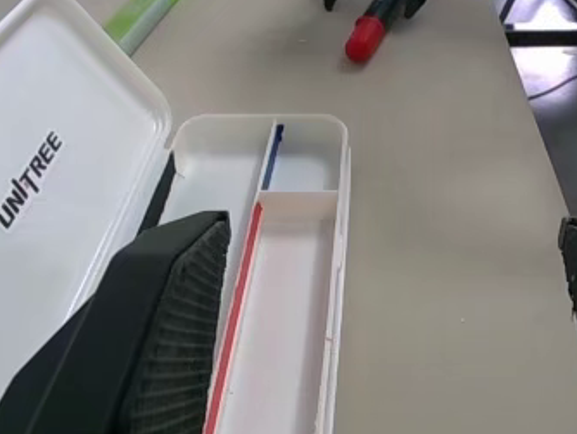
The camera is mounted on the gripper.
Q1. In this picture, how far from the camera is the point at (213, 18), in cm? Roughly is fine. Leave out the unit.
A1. 45

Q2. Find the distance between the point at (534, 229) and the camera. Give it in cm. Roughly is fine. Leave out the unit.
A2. 28

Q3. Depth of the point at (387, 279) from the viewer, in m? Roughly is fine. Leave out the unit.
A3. 0.27

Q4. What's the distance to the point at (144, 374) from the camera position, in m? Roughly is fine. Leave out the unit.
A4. 0.07

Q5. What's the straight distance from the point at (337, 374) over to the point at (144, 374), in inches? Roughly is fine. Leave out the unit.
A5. 7

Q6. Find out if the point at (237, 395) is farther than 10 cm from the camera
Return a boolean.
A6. True

